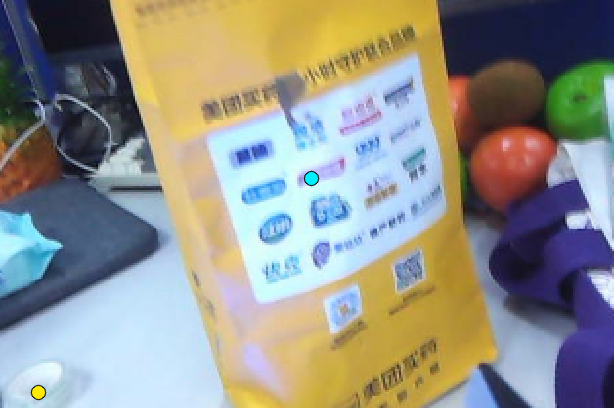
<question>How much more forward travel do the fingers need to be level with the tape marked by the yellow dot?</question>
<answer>Approximately 20.7 cm.</answer>
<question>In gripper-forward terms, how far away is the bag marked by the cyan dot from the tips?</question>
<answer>Approximately 15.9 cm.</answer>
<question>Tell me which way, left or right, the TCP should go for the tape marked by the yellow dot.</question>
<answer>Left.</answer>
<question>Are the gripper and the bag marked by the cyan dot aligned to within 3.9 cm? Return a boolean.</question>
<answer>False</answer>
